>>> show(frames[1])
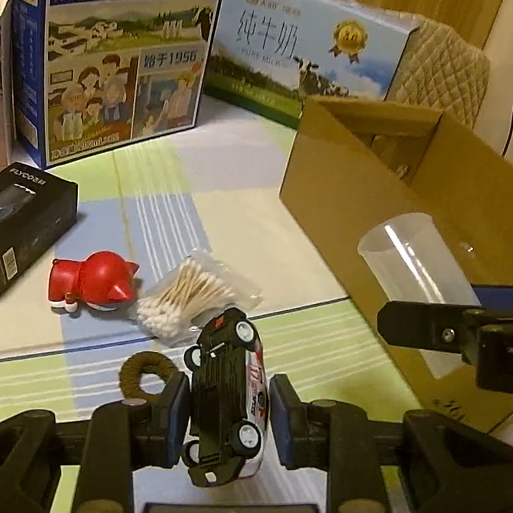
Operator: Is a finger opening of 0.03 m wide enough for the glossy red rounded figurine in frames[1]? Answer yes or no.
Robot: no
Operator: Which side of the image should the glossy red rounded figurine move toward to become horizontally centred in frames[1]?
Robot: right
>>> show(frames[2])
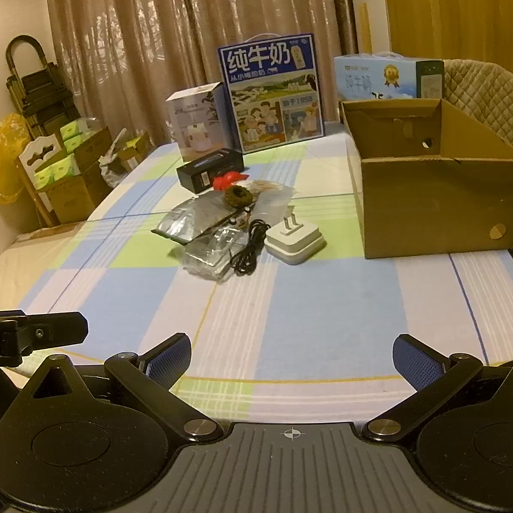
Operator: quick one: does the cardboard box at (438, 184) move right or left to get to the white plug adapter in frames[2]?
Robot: left
